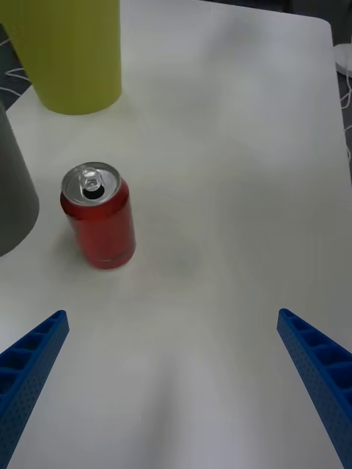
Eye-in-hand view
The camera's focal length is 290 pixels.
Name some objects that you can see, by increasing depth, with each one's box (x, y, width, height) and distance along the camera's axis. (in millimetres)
red soda can: [60, 162, 76, 107]; 263 mm
yellow-green bin: [0, 0, 121, 114]; 423 mm

